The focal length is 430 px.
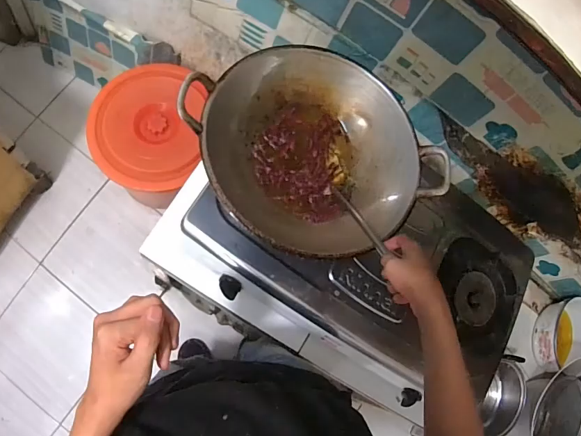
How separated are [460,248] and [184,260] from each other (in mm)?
591

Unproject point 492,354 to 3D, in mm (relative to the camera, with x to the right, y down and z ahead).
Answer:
(452, 287, 828)

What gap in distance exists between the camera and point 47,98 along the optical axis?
1.47 metres

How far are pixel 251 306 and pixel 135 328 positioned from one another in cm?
54.2

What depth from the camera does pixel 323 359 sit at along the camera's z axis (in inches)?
35.47

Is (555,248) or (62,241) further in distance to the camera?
(62,241)

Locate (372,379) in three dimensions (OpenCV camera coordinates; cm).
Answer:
(19.7, 36.1, 91.6)

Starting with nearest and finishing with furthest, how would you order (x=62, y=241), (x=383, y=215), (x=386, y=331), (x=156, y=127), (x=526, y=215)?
(x=383, y=215)
(x=386, y=331)
(x=526, y=215)
(x=156, y=127)
(x=62, y=241)

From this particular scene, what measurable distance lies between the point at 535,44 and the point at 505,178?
0.68 metres

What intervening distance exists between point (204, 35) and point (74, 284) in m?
0.94

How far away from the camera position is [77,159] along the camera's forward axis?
1428mm

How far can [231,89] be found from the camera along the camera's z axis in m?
0.68

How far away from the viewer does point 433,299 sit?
47.7 centimetres

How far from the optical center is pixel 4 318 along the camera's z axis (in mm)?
1242

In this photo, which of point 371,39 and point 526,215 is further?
point 526,215

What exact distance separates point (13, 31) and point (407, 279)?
1.83m

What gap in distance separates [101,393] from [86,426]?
4.1 cm

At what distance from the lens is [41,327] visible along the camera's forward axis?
127.2 cm

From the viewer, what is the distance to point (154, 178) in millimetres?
1100

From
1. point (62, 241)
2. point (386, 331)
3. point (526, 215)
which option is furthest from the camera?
point (62, 241)

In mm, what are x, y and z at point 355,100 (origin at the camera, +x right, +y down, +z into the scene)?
(127, -219, 786)

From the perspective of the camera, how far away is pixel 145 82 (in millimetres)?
1151

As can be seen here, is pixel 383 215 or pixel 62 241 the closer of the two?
pixel 383 215
